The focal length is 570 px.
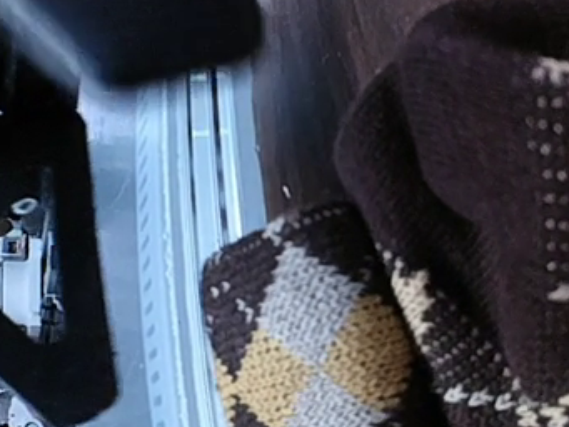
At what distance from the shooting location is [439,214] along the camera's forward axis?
7.5 centimetres

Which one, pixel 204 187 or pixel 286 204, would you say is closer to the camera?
pixel 286 204

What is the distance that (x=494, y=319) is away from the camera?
6.9 cm

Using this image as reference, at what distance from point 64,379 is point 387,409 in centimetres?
6.2

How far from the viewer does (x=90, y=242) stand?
0.12 meters

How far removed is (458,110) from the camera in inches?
2.42

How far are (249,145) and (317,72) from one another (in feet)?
0.16

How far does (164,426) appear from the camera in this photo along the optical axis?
24.0 cm

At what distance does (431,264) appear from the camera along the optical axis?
7.5 centimetres

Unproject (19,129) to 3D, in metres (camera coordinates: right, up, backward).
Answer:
(-0.067, 0.021, -0.132)

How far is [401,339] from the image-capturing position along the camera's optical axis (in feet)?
0.25

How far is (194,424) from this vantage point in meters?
0.21

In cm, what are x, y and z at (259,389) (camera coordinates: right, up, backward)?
(-0.4, -2.6, -8.2)

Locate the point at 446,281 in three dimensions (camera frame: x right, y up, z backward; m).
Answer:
(0.022, -0.009, -0.074)

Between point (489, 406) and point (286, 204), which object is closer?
point (489, 406)

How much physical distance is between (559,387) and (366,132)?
4.4 centimetres

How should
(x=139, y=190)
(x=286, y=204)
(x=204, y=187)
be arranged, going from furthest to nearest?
(x=139, y=190) > (x=204, y=187) > (x=286, y=204)

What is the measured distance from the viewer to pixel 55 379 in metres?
0.10

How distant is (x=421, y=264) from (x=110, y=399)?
6.5 centimetres

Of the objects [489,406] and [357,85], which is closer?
[489,406]

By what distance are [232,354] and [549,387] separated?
4.8 centimetres

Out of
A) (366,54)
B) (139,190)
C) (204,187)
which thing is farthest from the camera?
(139,190)

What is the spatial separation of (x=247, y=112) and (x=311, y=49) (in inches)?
1.82
